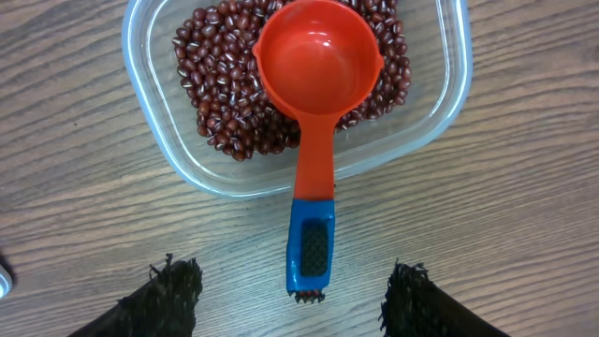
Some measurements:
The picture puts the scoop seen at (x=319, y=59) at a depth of 0.17 m.
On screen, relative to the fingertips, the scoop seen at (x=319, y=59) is higher.
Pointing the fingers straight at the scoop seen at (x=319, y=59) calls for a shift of 0.01 m right and 0.06 m up.
